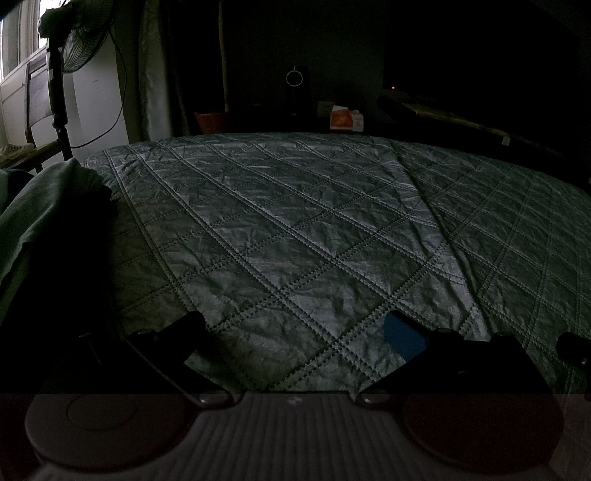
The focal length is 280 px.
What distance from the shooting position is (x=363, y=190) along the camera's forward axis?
0.291 metres

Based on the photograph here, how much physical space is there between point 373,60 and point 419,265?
3.604ft

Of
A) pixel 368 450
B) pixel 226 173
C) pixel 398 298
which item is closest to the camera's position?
pixel 368 450

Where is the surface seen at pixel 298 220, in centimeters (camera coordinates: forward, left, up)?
(24.1, -0.4, 2.6)

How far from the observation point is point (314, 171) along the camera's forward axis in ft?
1.083

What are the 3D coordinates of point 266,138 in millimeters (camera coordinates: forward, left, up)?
(416, 44, 179)

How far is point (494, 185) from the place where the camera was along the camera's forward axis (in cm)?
33.0

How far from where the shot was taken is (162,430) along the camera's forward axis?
1.78 inches

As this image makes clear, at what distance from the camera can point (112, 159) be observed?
1.342 feet

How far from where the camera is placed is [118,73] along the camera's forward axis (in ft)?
2.336

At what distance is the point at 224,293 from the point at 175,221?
11.2 centimetres

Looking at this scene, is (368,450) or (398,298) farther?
(398,298)

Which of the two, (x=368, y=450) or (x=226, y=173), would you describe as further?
(x=226, y=173)

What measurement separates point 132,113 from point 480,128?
4.367 ft

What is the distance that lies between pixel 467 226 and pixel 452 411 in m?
0.242

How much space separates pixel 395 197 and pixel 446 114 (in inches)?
32.32

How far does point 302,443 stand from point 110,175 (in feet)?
1.503

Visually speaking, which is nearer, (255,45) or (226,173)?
(226,173)

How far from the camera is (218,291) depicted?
0.578 ft

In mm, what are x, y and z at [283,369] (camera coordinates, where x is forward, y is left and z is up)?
(133, 5, -61)

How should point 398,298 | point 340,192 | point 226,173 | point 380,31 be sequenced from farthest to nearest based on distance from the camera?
point 380,31 → point 226,173 → point 340,192 → point 398,298

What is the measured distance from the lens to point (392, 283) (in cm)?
18.0

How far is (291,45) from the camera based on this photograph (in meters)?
0.911
